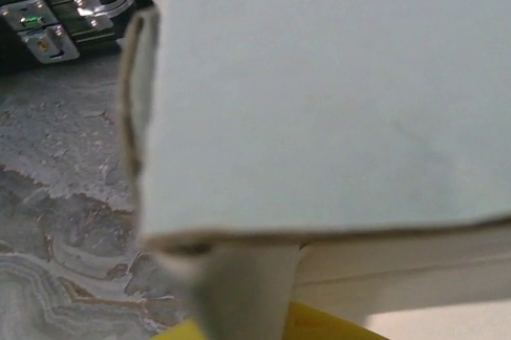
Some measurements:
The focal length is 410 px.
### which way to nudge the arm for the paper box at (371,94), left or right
right

